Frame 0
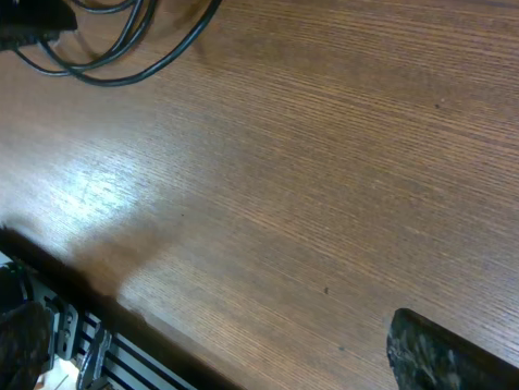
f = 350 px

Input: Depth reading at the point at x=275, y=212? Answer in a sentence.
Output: The distance from the camera to the point at x=275, y=212 is 10.7 inches.
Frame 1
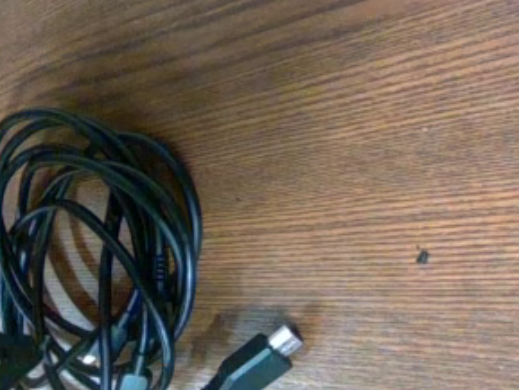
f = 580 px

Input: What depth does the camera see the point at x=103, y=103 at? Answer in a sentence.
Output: Measured from the camera, the point at x=103, y=103 is 11.0 inches away.
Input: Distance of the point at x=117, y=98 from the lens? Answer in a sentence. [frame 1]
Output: Relative to the camera, the point at x=117, y=98 sits at a depth of 10.8 inches.
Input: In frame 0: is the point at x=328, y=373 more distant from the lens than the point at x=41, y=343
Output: yes
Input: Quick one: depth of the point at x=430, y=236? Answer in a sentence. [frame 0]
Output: The point at x=430, y=236 appears at a camera distance of 9.2 inches.
